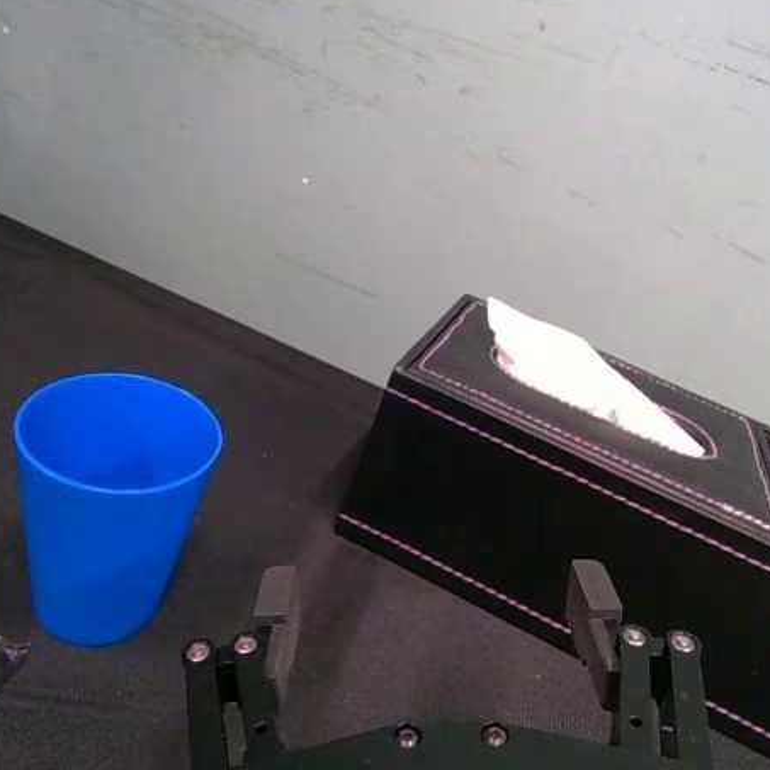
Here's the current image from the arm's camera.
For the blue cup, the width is 5 cm.
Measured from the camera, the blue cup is 25 cm away.
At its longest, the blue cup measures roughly 9 cm.
